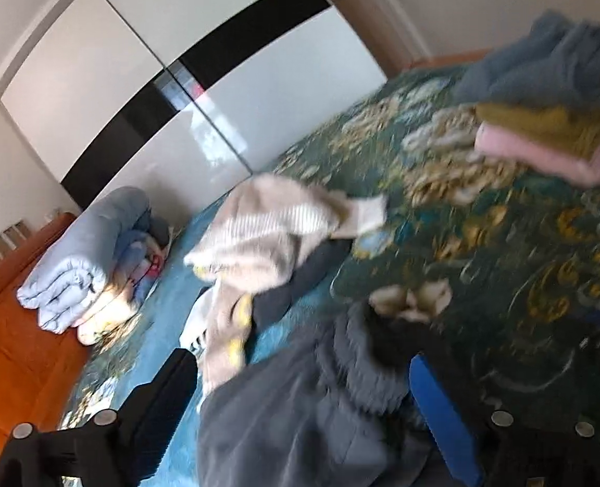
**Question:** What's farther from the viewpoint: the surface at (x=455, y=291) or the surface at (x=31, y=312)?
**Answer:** the surface at (x=31, y=312)

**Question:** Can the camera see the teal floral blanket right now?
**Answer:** yes

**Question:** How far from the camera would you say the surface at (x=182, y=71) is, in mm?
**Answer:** about 1619 mm

